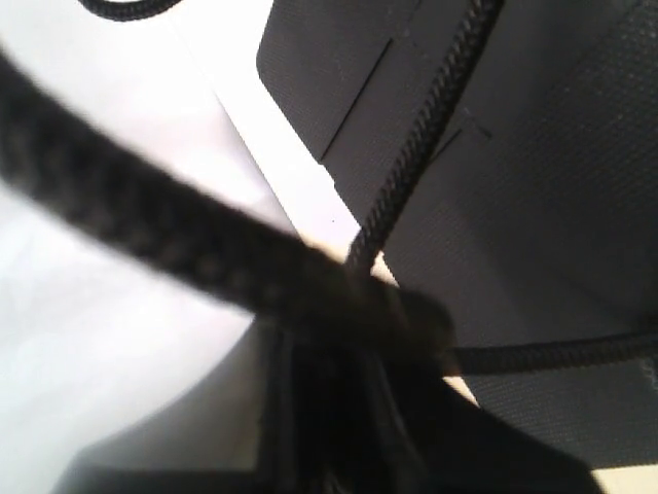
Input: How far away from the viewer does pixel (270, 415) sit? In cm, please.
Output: ~6.9 centimeters
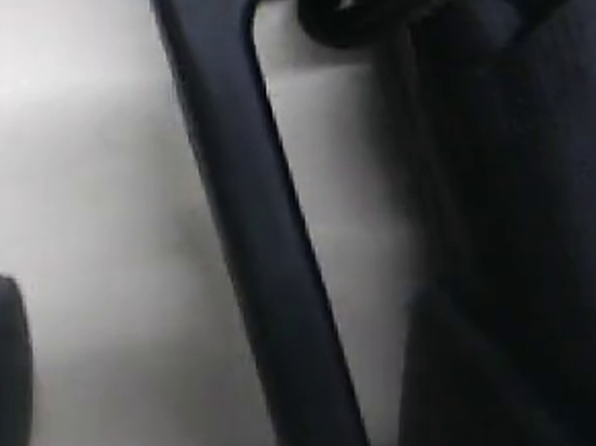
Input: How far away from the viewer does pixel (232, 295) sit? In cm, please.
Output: ~19.8 centimeters
